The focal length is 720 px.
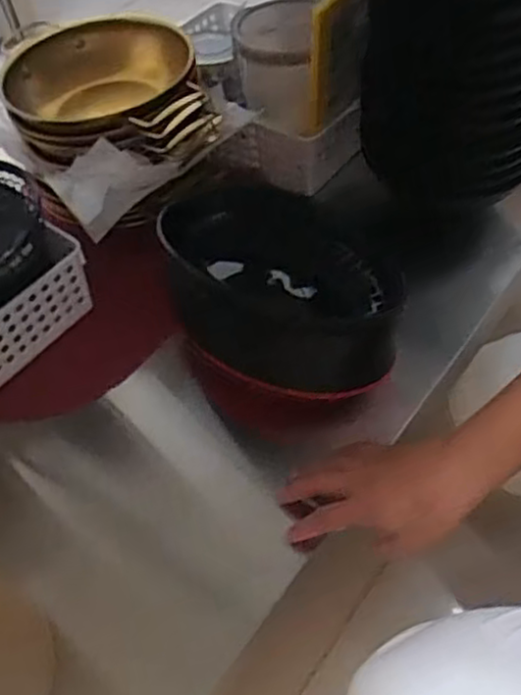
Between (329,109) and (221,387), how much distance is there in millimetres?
315

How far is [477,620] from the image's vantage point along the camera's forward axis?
0.471 metres

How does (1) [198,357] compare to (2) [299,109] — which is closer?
(1) [198,357]

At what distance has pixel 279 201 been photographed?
663mm

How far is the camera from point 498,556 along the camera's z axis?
2.500 ft

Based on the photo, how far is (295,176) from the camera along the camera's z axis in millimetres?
812

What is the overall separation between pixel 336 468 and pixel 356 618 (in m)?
0.281

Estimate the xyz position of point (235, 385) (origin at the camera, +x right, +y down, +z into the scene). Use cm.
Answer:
(-2.2, 3.5, 65.6)

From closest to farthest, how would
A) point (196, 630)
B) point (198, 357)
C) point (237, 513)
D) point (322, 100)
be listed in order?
point (198, 357), point (322, 100), point (196, 630), point (237, 513)

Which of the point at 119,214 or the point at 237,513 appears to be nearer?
the point at 119,214

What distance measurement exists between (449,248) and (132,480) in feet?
1.441

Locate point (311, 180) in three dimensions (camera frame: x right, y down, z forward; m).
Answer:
(0.057, -0.187, 0.817)

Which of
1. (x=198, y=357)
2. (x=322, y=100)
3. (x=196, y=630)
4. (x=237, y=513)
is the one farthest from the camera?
(x=237, y=513)

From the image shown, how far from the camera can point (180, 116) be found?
2.147 feet

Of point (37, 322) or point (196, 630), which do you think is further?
point (196, 630)

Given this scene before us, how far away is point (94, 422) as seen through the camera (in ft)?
2.585

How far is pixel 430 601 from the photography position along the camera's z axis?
2.474ft

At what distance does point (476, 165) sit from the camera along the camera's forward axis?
666 mm

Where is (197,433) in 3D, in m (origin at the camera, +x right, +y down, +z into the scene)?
(-0.079, 0.109, 0.911)

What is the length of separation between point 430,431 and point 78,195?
39.9 centimetres

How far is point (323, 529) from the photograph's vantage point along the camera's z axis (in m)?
0.538

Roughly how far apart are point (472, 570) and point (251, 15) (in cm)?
62.6

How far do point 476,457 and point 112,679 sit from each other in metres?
0.450
